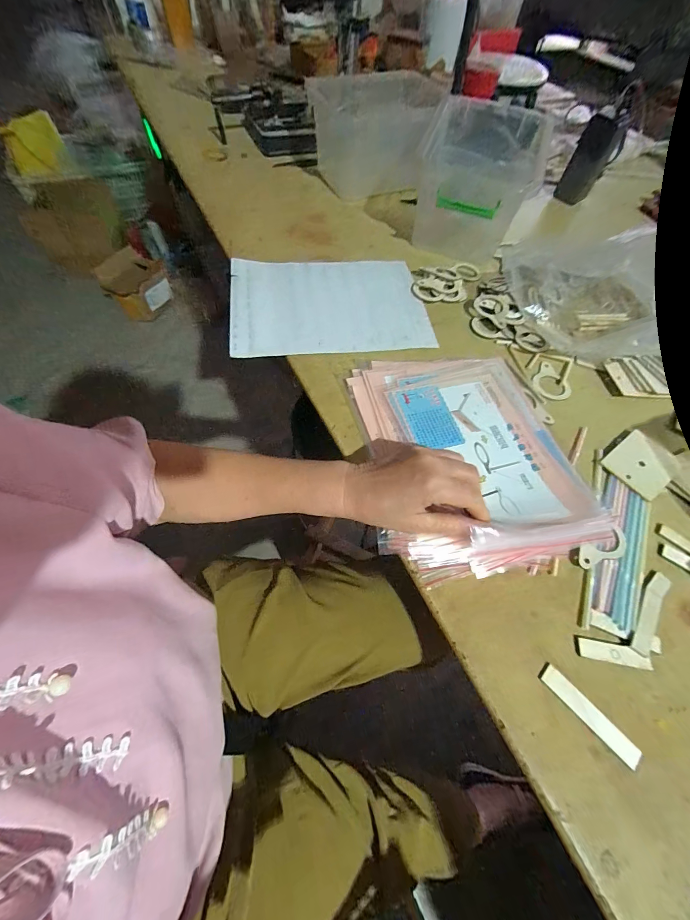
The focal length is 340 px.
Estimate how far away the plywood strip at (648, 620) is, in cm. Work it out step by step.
Opposite edges: (661, 572), (641, 655)
Actual size ≈ 7.7 cm
Apparent size = sqrt((661 - 641)^2 + (655 - 572)^2) = 85 px
Depth = focal length * actual size / apparent size = 340 * 7.7 / 85 = 30.8 cm
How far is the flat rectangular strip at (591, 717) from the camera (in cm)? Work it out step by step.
Opposite edges: (543, 668), (639, 764)
Actual size ≈ 10.8 cm
Apparent size = sqrt((639 - 543)^2 + (764 - 668)^2) = 136 px
Depth = focal length * actual size / apparent size = 340 * 10.8 / 136 = 27.0 cm
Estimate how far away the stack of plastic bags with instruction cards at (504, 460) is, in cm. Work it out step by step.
Opposite edges: (380, 550), (602, 505)
Actual size ≈ 25.0 cm
Apparent size = sqrt((602 - 380)^2 + (550 - 505)^2) = 227 px
Depth = focal length * actual size / apparent size = 340 * 25.0 / 227 = 37.4 cm
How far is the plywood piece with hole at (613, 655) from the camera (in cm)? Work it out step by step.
Opposite edges: (575, 646), (651, 661)
Actual size ≈ 6.7 cm
Apparent size = sqrt((651 - 575)^2 + (661 - 646)^2) = 77 px
Depth = focal length * actual size / apparent size = 340 * 6.7 / 77 = 29.6 cm
